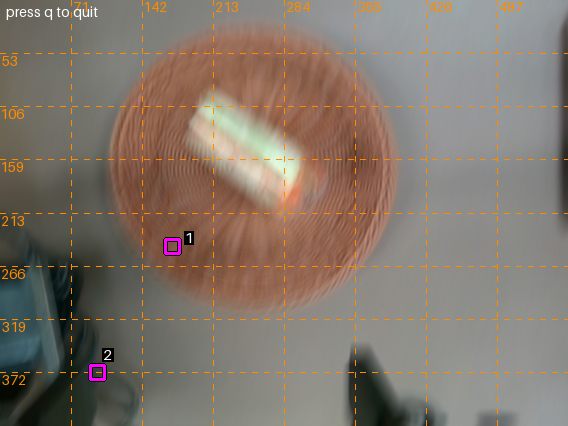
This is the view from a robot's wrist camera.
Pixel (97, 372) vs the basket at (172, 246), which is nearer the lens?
The basket at (172, 246).
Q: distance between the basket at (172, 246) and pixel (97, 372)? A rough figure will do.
9 inches.
